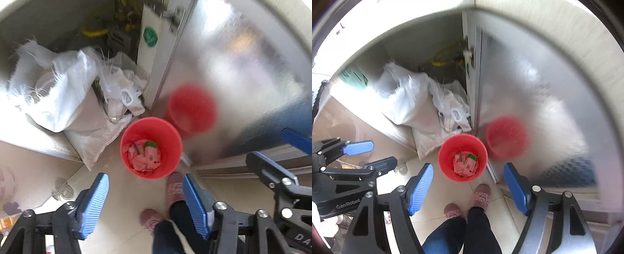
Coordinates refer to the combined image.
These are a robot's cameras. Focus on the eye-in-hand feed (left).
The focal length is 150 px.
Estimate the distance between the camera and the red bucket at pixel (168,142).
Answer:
61.7 cm
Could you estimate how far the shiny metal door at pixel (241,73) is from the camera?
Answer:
22.0 cm
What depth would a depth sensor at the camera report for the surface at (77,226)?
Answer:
5.3 cm
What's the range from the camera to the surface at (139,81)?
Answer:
46.9 cm
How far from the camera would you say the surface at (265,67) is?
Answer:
17.3 cm
